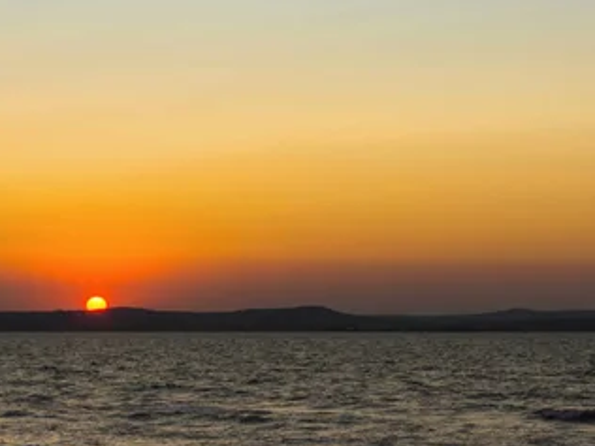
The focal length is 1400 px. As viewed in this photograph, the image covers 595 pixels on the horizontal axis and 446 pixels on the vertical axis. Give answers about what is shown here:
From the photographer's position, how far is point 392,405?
5929cm

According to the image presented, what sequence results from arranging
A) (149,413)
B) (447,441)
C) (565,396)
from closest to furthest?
(447,441) → (149,413) → (565,396)

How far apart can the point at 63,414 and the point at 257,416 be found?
8.23 meters

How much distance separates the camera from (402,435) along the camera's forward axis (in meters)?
44.5

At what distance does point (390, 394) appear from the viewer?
67.7m

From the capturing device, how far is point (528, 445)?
41535 mm

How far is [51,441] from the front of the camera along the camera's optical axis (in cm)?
4402

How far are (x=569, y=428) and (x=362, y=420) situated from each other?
24.9 feet

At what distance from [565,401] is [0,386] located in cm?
3223

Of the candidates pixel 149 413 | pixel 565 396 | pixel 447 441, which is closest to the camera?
pixel 447 441

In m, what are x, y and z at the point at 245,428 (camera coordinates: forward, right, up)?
(47.66, -1.76, -6.96)

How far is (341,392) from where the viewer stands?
229 ft

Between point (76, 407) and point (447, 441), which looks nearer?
point (447, 441)

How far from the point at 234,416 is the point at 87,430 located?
6694 millimetres

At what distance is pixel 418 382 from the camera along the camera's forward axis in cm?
7850

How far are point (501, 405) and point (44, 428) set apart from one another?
19.8m

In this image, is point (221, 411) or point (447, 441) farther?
point (221, 411)

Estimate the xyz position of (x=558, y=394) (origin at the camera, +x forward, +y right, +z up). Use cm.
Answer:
(6790, 1258, -826)

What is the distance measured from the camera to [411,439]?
1701 inches

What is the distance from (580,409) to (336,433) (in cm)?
1425

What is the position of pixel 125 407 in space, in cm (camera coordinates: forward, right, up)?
(5923, -727, -778)

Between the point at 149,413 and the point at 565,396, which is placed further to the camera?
the point at 565,396

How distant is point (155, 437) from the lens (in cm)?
4501
